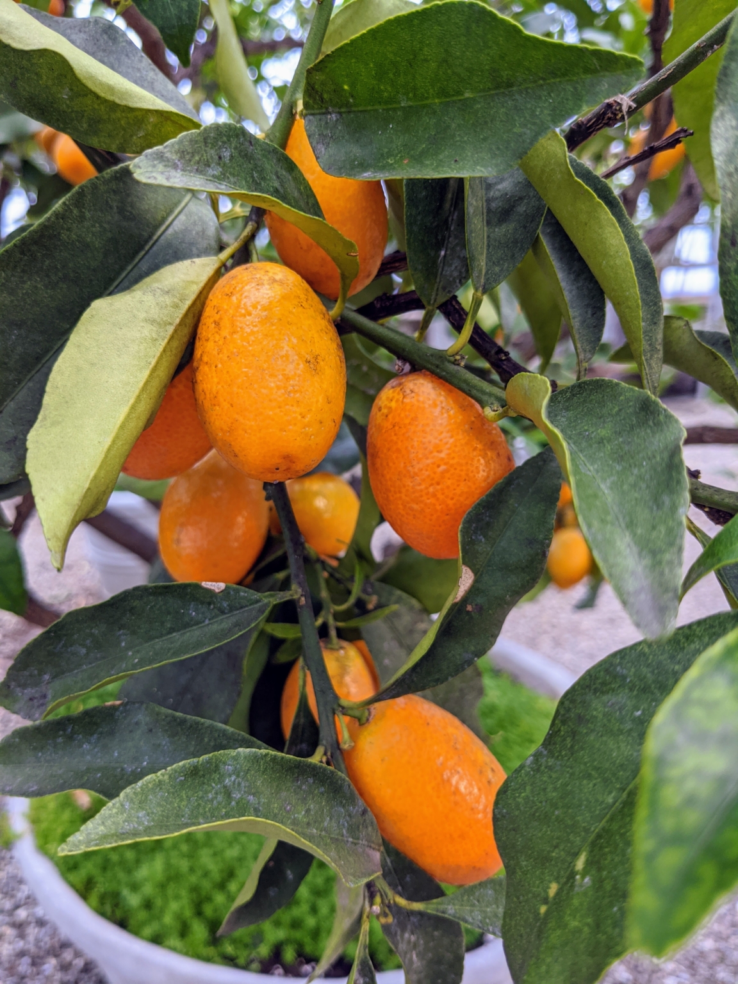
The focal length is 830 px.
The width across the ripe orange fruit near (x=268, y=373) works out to 0.03 m.
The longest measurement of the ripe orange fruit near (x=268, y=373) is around 0.04 m.
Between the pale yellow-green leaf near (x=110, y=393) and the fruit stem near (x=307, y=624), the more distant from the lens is the fruit stem.
